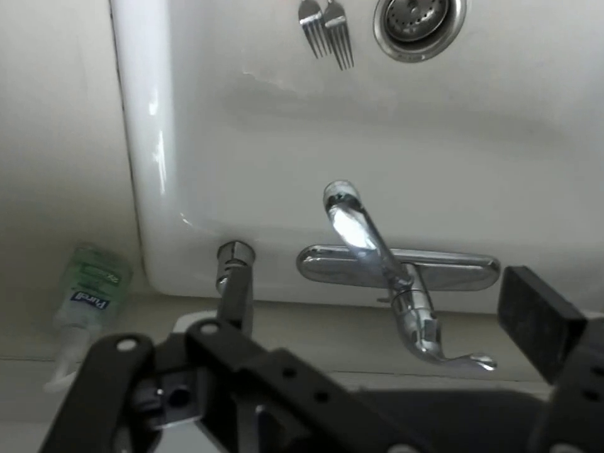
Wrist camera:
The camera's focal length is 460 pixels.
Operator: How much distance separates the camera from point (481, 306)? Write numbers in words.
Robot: sixty-four centimetres
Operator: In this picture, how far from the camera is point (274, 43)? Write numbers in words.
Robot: sixty centimetres
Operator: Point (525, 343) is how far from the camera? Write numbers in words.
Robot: fifteen centimetres
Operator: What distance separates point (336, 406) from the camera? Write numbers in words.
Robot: eight centimetres
